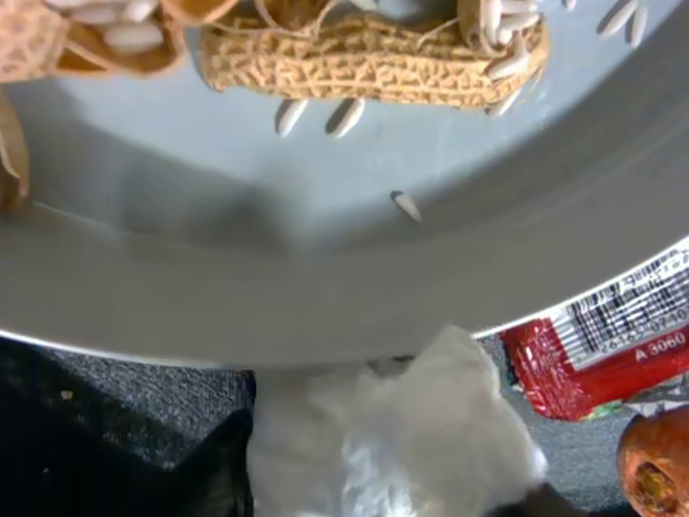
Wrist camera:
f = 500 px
range to the surface at (42, 436): 3.6 inches
the crumpled white tissue at pixel (385, 448) z-depth: 2.7 inches
depth at the plate at pixel (324, 244): 3.4 inches
farther from viewpoint the surface at (588, 385) vs the surface at (560, 32): the surface at (588, 385)
the surface at (458, 189) distance from lens: 3.4 inches
